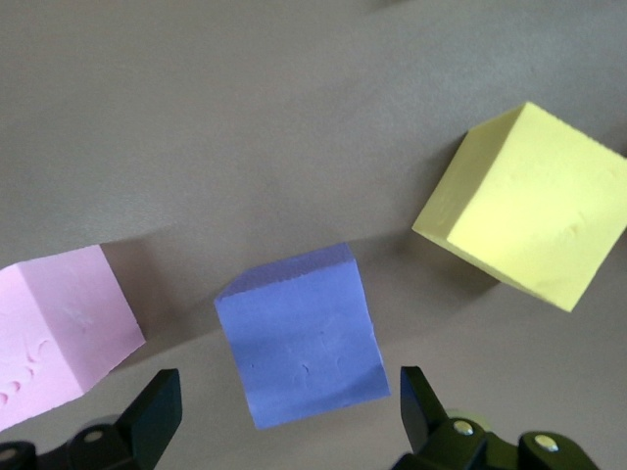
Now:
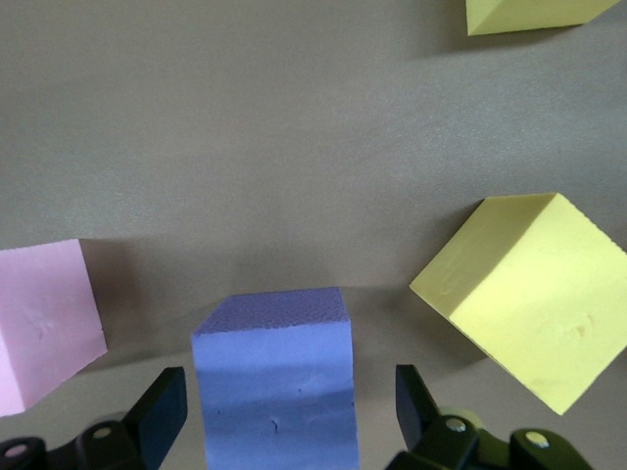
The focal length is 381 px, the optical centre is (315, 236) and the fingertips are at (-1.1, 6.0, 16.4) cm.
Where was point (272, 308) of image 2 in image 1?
[285, 268]
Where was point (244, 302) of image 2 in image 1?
[259, 270]
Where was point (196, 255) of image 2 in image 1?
[208, 237]
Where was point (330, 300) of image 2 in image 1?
[337, 252]
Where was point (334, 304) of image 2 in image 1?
[341, 253]
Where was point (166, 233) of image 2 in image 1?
[176, 223]
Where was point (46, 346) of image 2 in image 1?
[90, 339]
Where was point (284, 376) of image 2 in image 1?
[305, 322]
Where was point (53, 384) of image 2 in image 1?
[103, 371]
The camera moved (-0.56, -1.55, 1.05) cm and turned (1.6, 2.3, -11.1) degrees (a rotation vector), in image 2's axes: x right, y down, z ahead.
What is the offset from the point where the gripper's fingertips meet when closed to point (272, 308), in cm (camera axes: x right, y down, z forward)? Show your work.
In image 1: (285, 268)
Lens distortion: small
Without the rotation = (285, 268) rotated by (-1.6, -2.3, 11.1) degrees = (263, 271)
Parallax in y = 271 - 308 = -37 px
Pixels from centre = 271 - 236 = 35 px
Depth = (focal length × move down - pixels from centre × move ahead) / parallax = (381 × (-1.55) - 35 × 1.05) / (-37) = (-590.55 - 36.75) / (-37) = -627.3 / (-37) = 17.0 cm
Right of the camera = (x - centre x) × depth / focal length = (272 - 315) × 17.0 / 381 = -1.9 cm
Down from the camera = (y - centre y) × depth / focal length = (308 - 236) × 17.0 / 381 = 3.2 cm
From the fingertips = (right, down, depth) - fingertips = (-1.9, 3.2, 17.0) - (-1.1, 6.0, 16.4) = (-0.8, -2.8, 0.6) cm
Would closing now pinch that exact spot? no
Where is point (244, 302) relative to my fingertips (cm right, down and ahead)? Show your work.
In image 1: (259, 270)
Lens distortion: small
Without the rotation = (259, 270) rotated by (-1.6, -2.3, 11.1) degrees = (237, 268)
Parallax in y = 268 - 302 = -34 px
Pixels from centre = 268 - 236 = 32 px
Depth = (focal length × move down - pixels from centre × move ahead) / parallax = (381 × (-1.55) - 32 × 1.05) / (-34) = (-590.55 - 33.6) / (-34) = -624.15 / (-34) = 18.4 cm
Right of the camera = (x - centre x) × depth / focal length = (244 - 315) × 18.4 / 381 = -3.4 cm
Down from the camera = (y - centre y) × depth / focal length = (302 - 236) × 18.4 / 381 = 3.2 cm
From the fingertips = (right, down, depth) - fingertips = (-3.4, 3.2, 18.4) - (-1.1, 6.0, 16.4) = (-2.3, -2.8, 2.0) cm
Would closing now pinch that exact spot? no
